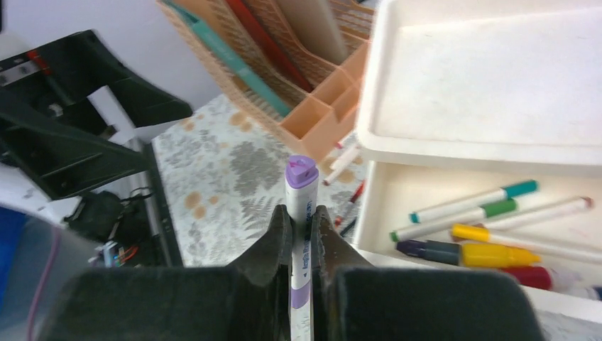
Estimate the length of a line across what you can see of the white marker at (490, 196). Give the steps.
Actual span ≈ 12.3 cm
Endpoints: (410, 219), (536, 184)
Span in pixels = √((536 - 410)² + (219 - 184)²) = 131 px
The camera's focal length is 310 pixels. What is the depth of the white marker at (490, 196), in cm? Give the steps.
Depth = focal length · actual span / span in pixels = 310 · 12.3 / 131 = 29.1 cm
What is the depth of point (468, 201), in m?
0.305
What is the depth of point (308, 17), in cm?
54.1
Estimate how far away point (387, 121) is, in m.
0.299
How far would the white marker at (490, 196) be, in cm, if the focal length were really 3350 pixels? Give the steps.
Depth = focal length · actual span / span in pixels = 3350 · 12.3 / 131 = 314.5 cm
